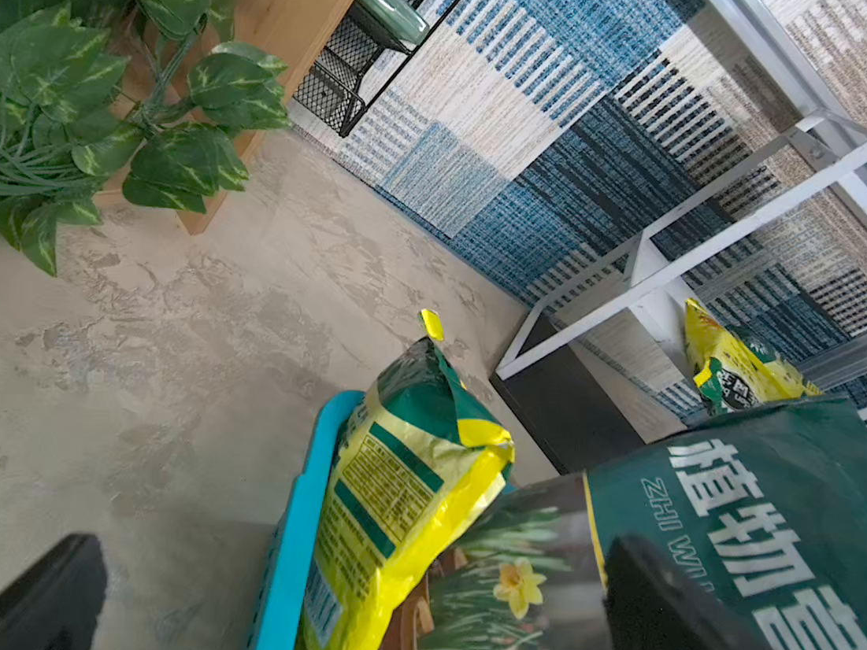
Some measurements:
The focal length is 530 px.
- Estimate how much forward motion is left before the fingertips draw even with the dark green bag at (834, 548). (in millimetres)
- 74 mm
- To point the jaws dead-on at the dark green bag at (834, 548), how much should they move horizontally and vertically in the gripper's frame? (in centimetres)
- right 18.3 cm and down 9.7 cm
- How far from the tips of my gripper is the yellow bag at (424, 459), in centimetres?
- 14.1 cm
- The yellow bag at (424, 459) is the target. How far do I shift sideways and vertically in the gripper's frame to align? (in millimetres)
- right 27 mm and down 88 mm
